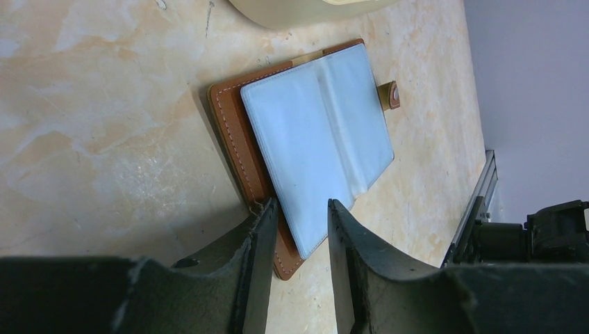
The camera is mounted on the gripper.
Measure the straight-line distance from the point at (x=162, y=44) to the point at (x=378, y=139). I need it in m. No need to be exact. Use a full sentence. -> The point at (x=162, y=44) and the point at (x=378, y=139) sit about 0.16 metres from each other.
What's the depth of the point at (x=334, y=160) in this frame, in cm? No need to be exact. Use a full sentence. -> Looking through the camera, the point at (x=334, y=160) is about 18 centimetres away.
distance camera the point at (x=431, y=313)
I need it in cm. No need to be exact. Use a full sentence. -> From the lens, the point at (x=431, y=313) is about 4 centimetres away.
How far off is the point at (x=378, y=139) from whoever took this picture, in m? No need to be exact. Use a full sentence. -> The point at (x=378, y=139) appears at a camera distance of 0.23 metres.
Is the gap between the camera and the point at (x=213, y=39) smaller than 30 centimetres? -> yep
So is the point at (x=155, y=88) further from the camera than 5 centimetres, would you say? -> yep
